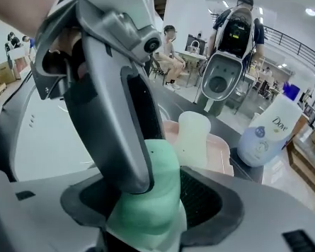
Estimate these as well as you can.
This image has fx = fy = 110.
Input: I'd like the distance from the camera to the spot at pixel (232,74).
[a] 2.7 m [b] 0.8 m [c] 1.5 m
Output: b
Input: I'd like the distance from the camera to the spot at pixel (238,88).
[a] 1.1 m [b] 3.1 m [c] 1.9 m [d] 0.7 m
Output: c
Input: I'd like the distance from the camera to the spot at pixel (183,68).
[a] 2.0 m [b] 1.0 m
Output: a
Input: I'd like the distance from the camera to the backpack at (238,32).
[a] 1.0 m [b] 0.2 m [c] 0.4 m [d] 0.6 m
Output: d
Input: I'd like the distance from the camera to the spot at pixel (212,73).
[a] 0.7 m [b] 1.0 m
Output: b
Input: I'd like the distance from the camera to the spot at pixel (229,76).
[a] 2.1 m [b] 0.9 m [c] 1.3 m
Output: b
